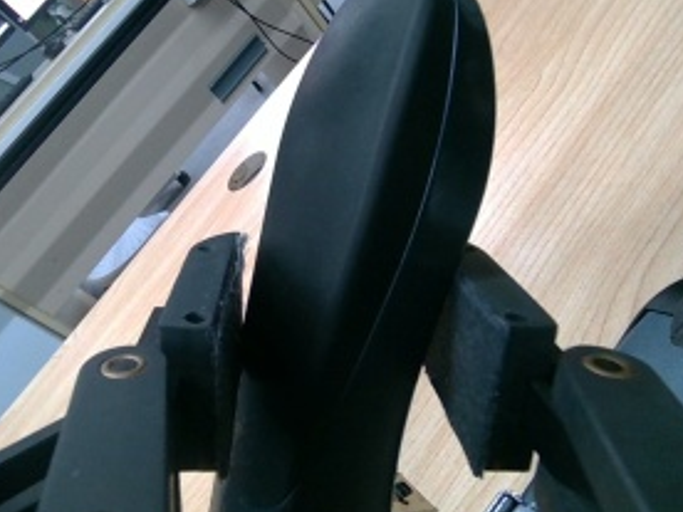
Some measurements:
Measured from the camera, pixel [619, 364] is seven centimetres away.
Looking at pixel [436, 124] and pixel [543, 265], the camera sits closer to pixel [436, 124].
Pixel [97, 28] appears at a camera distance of one hundred twenty-seven centimetres.
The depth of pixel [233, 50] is one hundred fifty-seven centimetres.
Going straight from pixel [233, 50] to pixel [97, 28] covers forty-two centimetres.
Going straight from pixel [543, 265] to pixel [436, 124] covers twenty centimetres.
